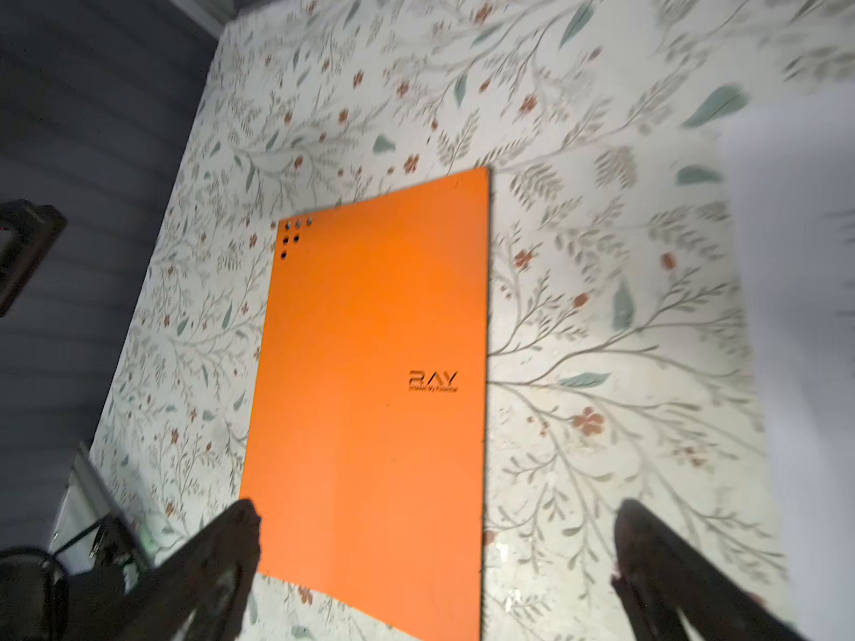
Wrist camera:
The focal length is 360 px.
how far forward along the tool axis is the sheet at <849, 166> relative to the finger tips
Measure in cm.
11.8 centimetres
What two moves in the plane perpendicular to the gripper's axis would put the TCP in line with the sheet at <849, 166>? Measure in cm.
right 19.5 centimetres, up 6.9 centimetres
